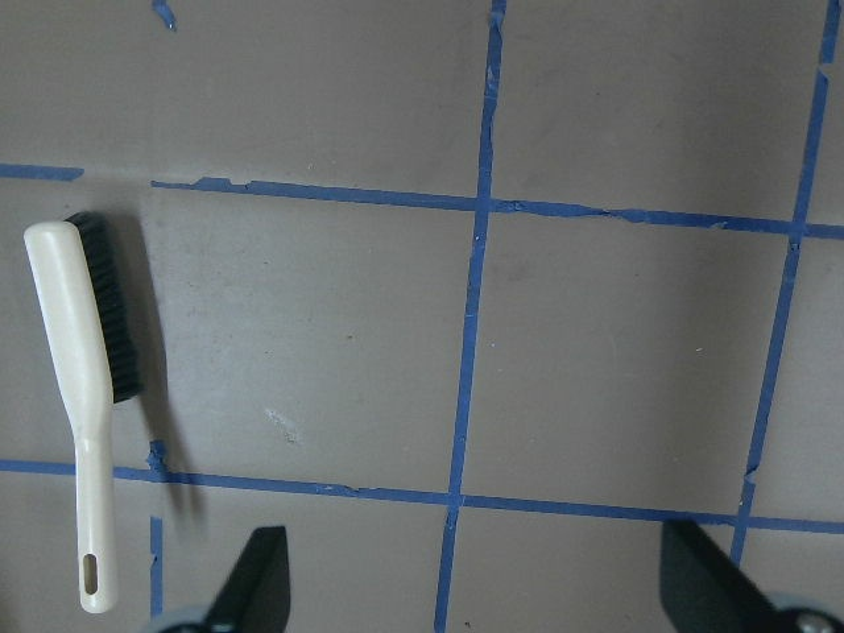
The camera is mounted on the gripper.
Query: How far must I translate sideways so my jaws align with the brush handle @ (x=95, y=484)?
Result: 247mm left.
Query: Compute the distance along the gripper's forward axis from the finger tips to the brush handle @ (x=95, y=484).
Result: ~266mm.
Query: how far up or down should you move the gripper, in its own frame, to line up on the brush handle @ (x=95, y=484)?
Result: 92mm down.
